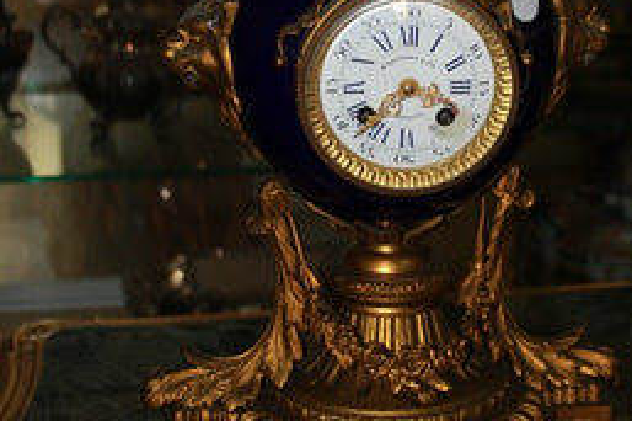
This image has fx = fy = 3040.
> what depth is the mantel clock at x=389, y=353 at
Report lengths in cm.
Estimated at 144.0cm.
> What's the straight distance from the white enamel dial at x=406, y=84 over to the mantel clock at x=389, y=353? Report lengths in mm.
Roughly 150mm in a straight line.
